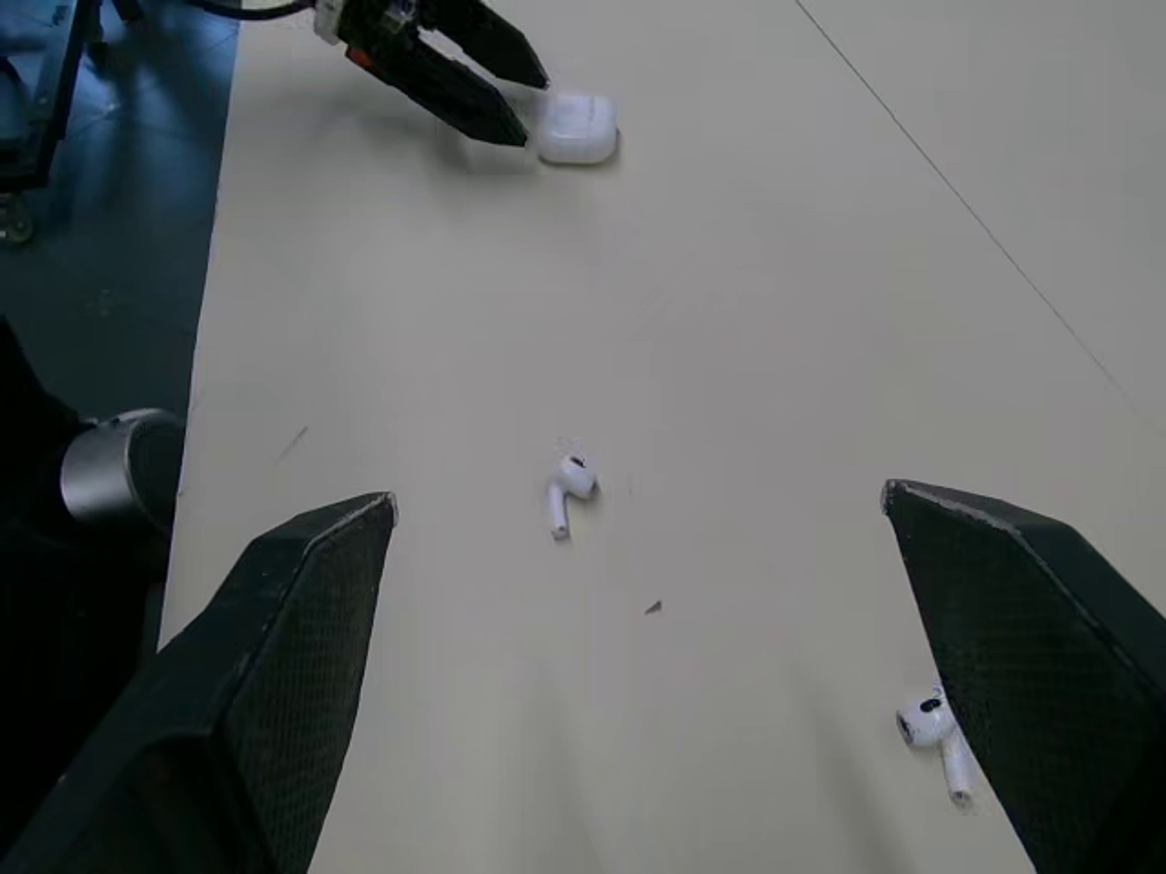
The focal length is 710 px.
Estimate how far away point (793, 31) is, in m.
0.444
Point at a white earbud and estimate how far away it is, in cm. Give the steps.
Position in the image: (572, 481)
Edge pixels: (552, 527), (584, 464)
Apparent size = sqrt((584 - 552)^2 + (527 - 464)^2) = 71 px
Actual size: about 2.6 cm
Depth = focal length * actual size / apparent size = 710 * 2.6 / 71 = 26.0 cm
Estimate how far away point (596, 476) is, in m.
0.265
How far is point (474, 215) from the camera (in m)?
0.347
